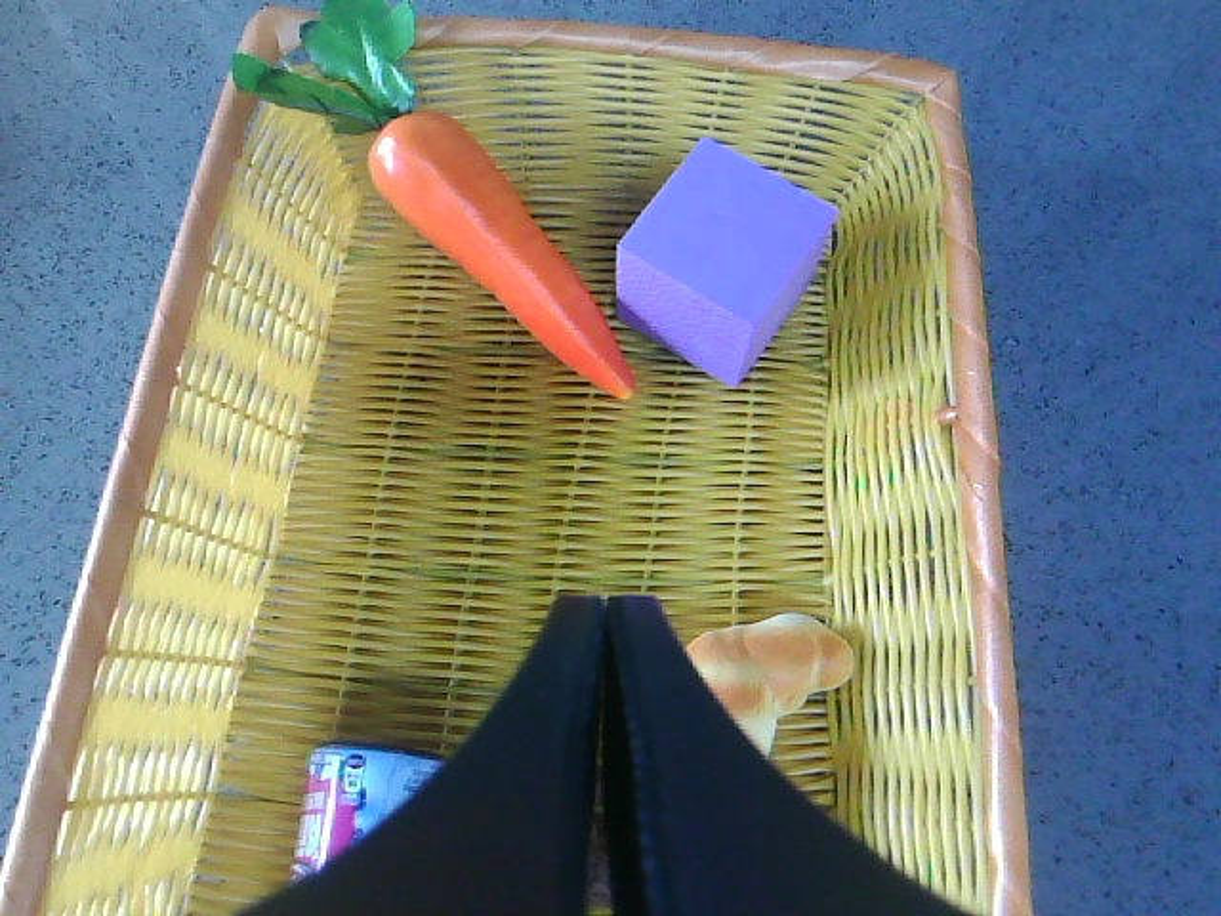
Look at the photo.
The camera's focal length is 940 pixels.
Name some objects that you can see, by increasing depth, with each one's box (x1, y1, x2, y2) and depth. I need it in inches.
- tan toy mushroom: [687, 613, 855, 756]; 12.7 in
- purple cube: [616, 137, 838, 385]; 13.5 in
- orange toy carrot: [233, 0, 635, 399]; 14.1 in
- wicker basket: [2, 19, 1030, 914]; 14.6 in

